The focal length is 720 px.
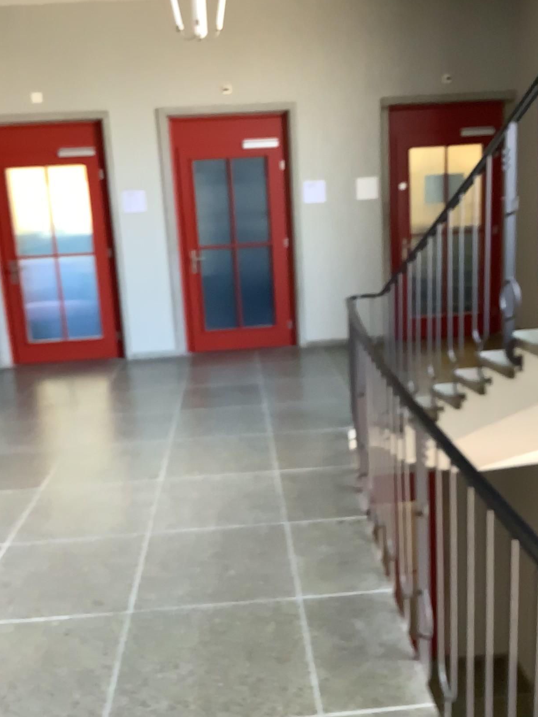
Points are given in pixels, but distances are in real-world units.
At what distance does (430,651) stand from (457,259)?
1928 millimetres

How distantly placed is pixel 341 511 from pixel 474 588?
1.84 m

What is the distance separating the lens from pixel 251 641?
2.68 metres

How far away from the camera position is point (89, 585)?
10.2 feet

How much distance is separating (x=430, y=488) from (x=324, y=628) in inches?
32.8

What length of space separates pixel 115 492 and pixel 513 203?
2.58 meters

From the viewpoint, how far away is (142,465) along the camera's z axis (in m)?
4.41

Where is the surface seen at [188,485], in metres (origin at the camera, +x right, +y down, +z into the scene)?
(-0.45, 0.72, 4.08)

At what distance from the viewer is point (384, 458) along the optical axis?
9.68 feet

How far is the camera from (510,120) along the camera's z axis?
117 inches

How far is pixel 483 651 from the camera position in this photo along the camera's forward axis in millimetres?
1794

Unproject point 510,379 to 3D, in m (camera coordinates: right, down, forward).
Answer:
(1.11, 0.10, 3.30)

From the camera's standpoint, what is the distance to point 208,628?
2769 mm

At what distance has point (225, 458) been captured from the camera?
4440 millimetres

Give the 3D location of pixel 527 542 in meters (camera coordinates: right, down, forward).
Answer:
(0.50, 0.36, 1.41)

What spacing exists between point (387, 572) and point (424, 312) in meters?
1.58

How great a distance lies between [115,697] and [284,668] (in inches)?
22.7

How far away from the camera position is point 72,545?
11.4ft
